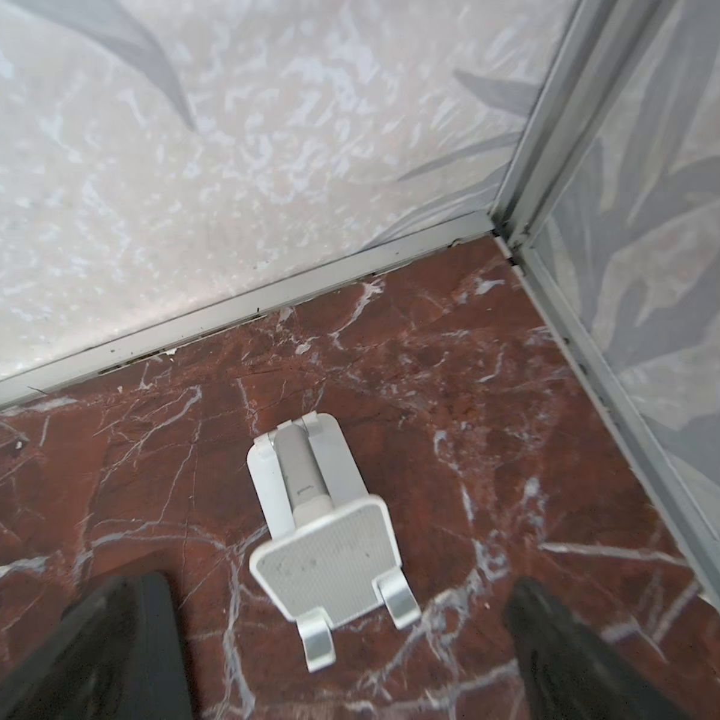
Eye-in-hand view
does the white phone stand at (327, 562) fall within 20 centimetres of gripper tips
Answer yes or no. Yes.
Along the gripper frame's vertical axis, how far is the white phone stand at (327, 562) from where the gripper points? Down 7.8 centimetres.
